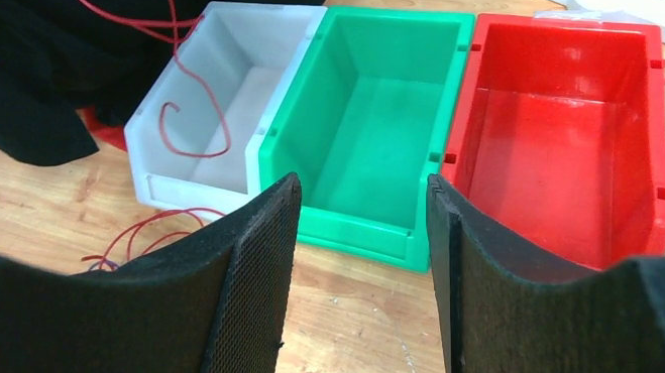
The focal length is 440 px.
the green plastic bin at column 357, row 134 L/R of the jaws: left
the green plastic bin at column 357, row 134 forward offset from the jaw tips along the gripper's axis (cm): 15.8
the white bin at column 244, row 48 forward offset from the jaw tips along the gripper's axis (cm): 25.3
sideways offset of the black garment at column 50, row 60 from fingertips (cm): 22.0 left
sideways offset of the white bin at column 244, row 48 from fingertips (cm): 12.9 left
